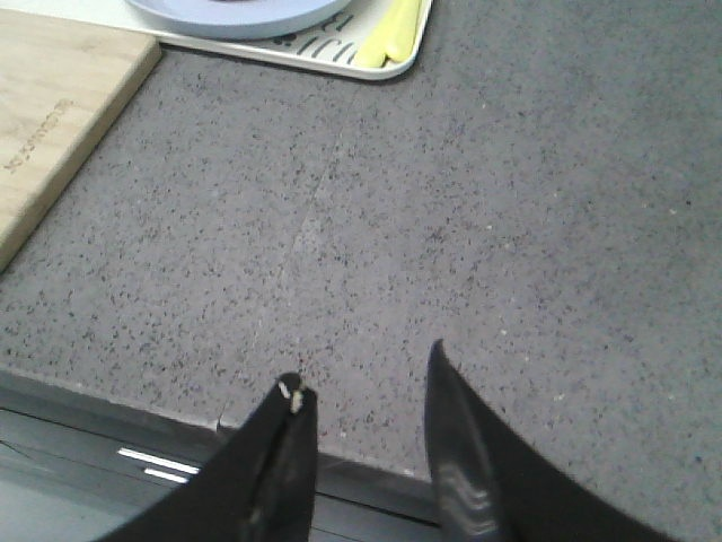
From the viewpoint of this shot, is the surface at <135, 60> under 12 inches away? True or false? false
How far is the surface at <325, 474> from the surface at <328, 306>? roughly 3.5 inches
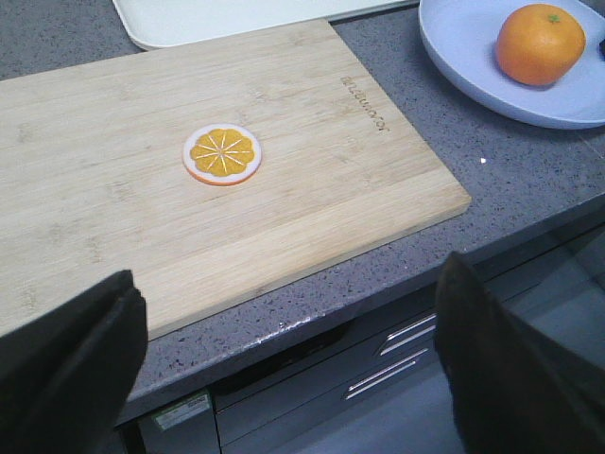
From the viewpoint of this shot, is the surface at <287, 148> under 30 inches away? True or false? true
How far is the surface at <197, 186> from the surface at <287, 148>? roughly 3.0 inches
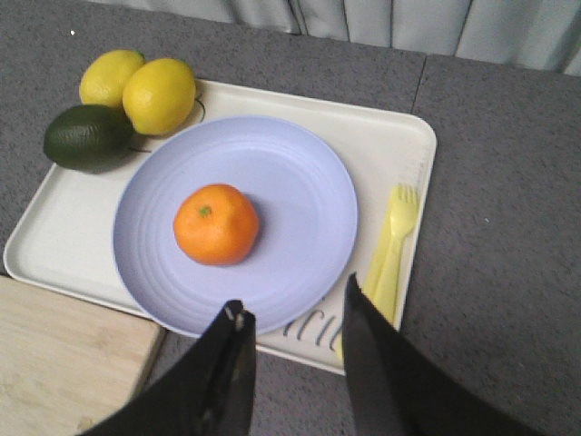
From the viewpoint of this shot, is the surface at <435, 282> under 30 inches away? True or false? true
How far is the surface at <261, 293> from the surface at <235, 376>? roughly 12.3 inches
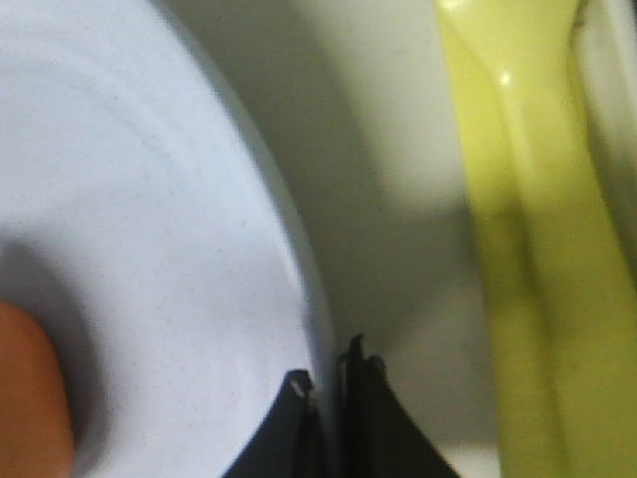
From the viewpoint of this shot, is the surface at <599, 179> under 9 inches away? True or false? true
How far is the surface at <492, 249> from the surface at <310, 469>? roughly 2.1 inches
